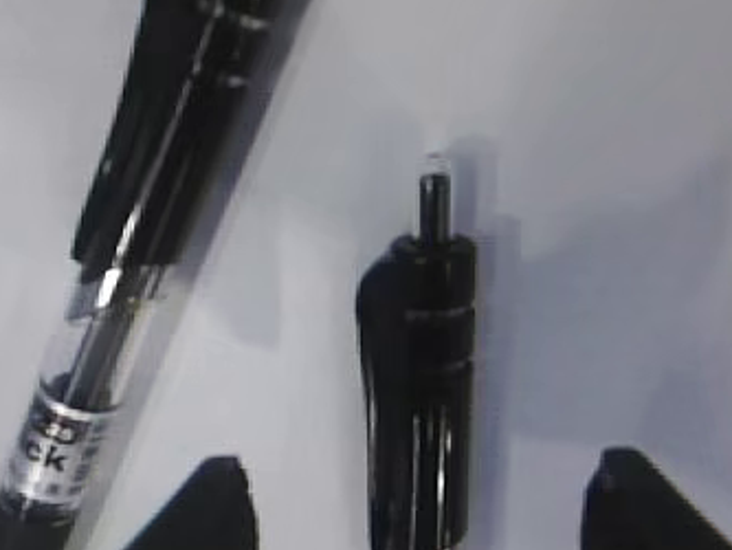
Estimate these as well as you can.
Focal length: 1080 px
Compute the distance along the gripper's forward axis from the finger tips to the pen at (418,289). 25 mm
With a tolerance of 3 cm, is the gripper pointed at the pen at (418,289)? yes
